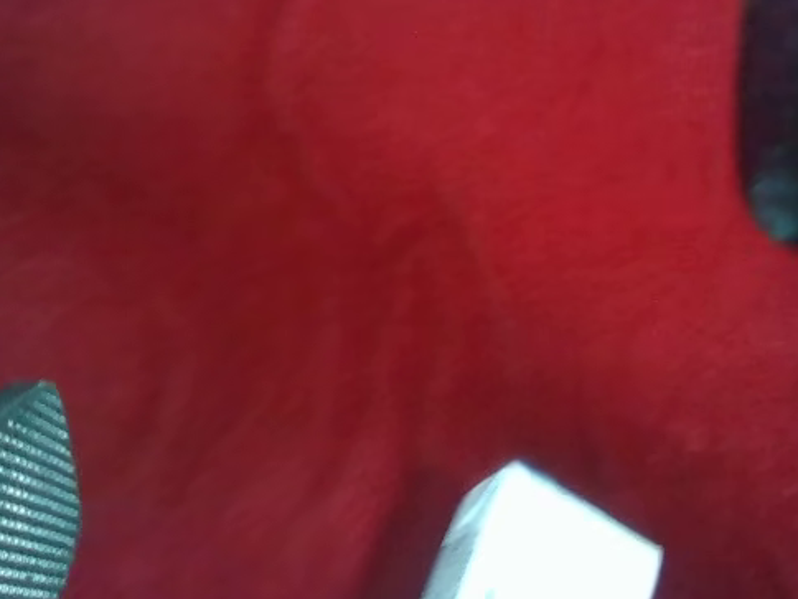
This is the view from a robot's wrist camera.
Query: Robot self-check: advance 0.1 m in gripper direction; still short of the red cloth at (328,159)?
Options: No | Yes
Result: Yes
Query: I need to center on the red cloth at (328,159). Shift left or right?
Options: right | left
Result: left
